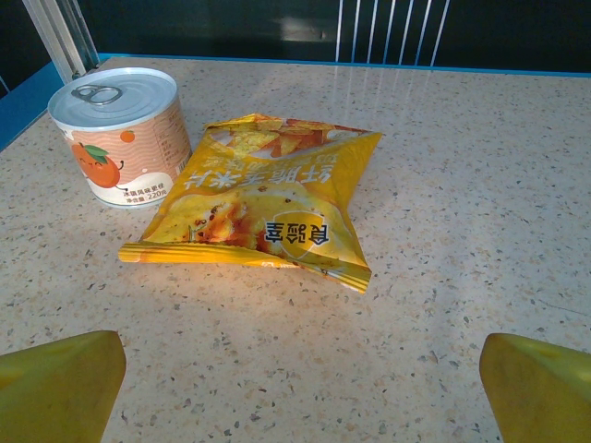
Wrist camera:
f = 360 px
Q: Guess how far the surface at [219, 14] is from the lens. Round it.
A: Estimated at 0.41 m.
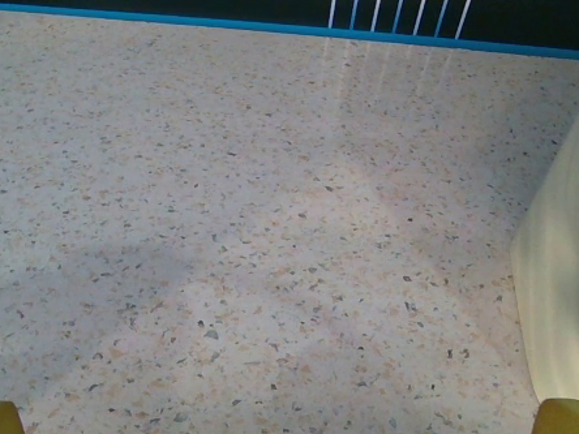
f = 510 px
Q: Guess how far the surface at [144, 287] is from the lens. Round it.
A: Estimated at 0.21 m.
